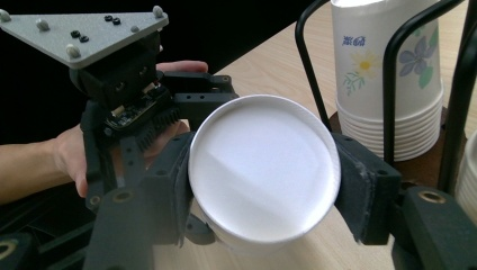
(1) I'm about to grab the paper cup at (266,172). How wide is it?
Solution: ~5.0 centimetres
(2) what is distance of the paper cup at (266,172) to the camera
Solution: ~8.2 centimetres
